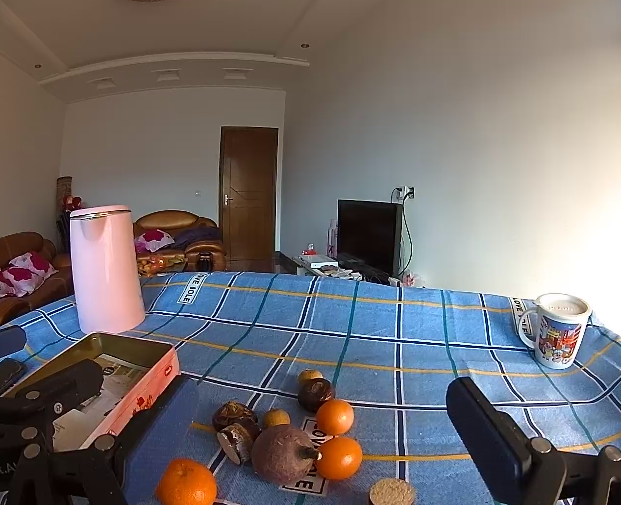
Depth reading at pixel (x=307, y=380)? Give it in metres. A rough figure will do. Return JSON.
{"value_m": 0.3}
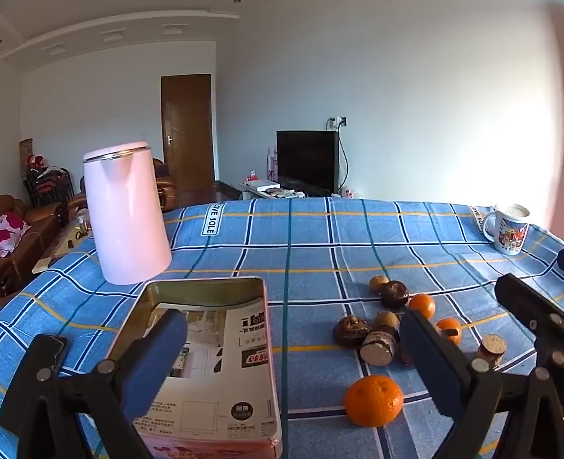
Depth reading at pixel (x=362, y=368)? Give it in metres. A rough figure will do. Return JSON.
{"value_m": 0.2}
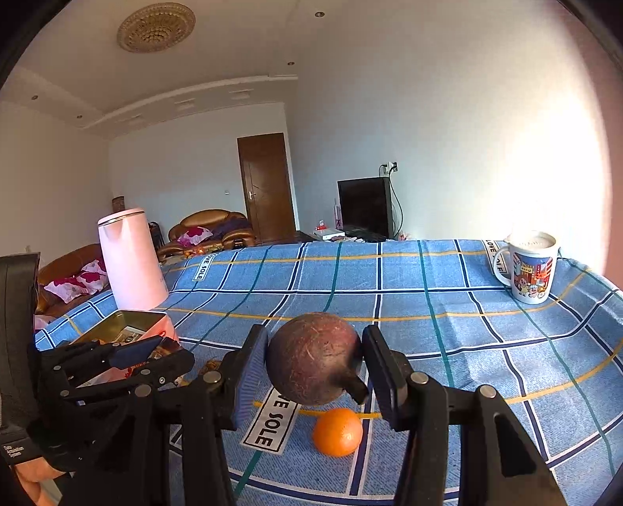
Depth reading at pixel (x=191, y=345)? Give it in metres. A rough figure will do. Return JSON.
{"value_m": 0.3}
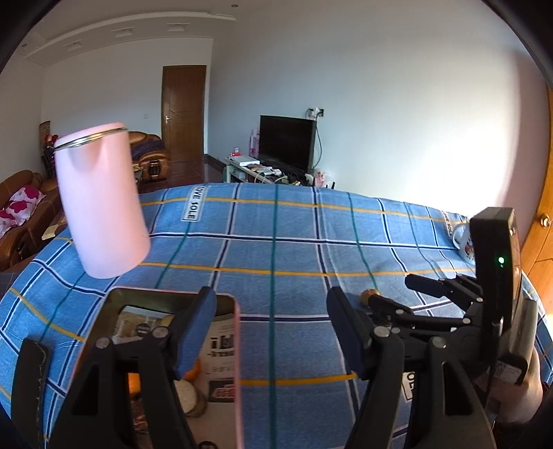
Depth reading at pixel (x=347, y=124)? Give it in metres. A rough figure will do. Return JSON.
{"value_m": 1.3}
